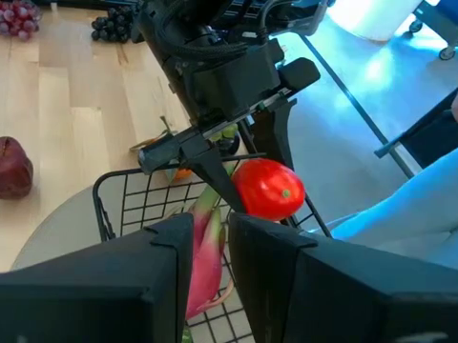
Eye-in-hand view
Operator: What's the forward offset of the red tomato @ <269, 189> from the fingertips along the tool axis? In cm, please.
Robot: 14.7 centimeters
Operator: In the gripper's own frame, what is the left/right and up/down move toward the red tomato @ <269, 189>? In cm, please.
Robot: 6.2 centimeters right, 4.6 centimeters down
